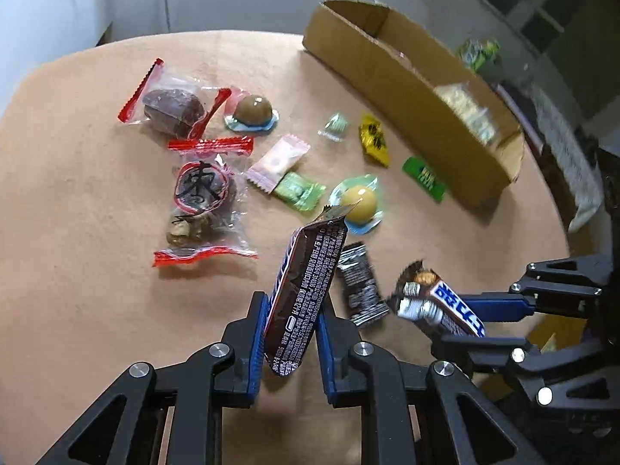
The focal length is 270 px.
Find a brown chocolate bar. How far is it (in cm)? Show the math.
Pixel: (305, 293)
Endpoints: (277, 279), (325, 295)
Span in pixels = sqrt((325 - 277)^2 + (295 - 279)^2) = 51 px
Physical span: about 2.0 cm
Depth = focal length * physical span / span in pixels = 270 * 2.0 / 51 = 10.6 cm
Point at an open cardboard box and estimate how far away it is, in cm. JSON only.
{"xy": [408, 91], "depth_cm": 19.7}
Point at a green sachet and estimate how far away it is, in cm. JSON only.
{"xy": [426, 179], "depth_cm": 22.2}
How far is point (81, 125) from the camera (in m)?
0.16
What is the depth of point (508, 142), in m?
0.26
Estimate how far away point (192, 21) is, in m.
0.48
